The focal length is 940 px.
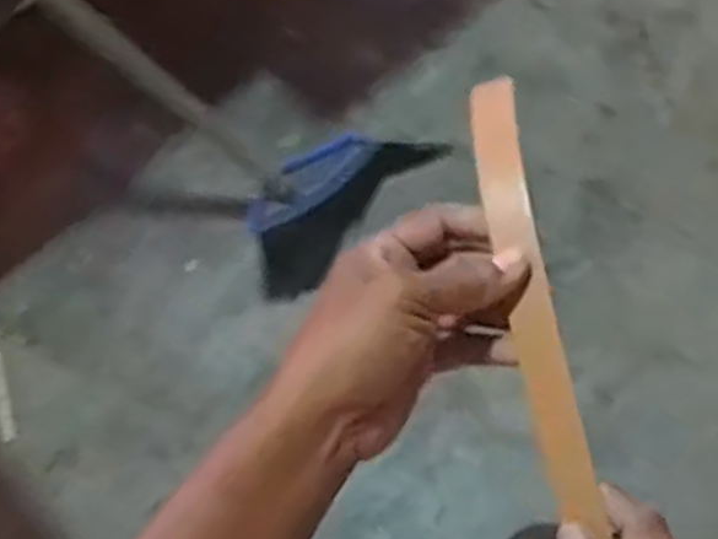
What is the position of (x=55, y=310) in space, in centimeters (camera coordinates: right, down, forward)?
(-50.4, 7.2, 165.8)

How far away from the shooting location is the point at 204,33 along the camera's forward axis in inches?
80.06

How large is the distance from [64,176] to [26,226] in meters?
0.112

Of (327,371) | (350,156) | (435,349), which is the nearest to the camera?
(327,371)

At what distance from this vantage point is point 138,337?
64.84 inches

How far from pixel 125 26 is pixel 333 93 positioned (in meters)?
0.433

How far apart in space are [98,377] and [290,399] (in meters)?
1.300

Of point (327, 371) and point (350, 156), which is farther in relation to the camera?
point (350, 156)

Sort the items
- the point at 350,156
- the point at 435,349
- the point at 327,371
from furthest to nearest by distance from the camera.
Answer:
1. the point at 350,156
2. the point at 435,349
3. the point at 327,371

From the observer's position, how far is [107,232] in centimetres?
167.3

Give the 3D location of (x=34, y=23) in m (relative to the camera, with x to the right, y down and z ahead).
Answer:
(-0.528, -0.402, 1.663)

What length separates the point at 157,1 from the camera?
6.516ft

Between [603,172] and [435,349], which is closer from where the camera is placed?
[435,349]

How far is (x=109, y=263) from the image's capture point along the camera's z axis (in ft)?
5.469

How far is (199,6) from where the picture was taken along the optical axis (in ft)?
6.589

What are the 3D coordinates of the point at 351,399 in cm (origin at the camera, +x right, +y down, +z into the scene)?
(-0.3, 5.7, 41.1)

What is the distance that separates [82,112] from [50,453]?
598 millimetres

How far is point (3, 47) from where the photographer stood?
66.49 inches

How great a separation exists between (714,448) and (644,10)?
0.832 meters

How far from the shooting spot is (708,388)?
148.7 cm

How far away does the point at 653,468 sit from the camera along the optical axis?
1460 mm

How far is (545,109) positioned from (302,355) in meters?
1.411
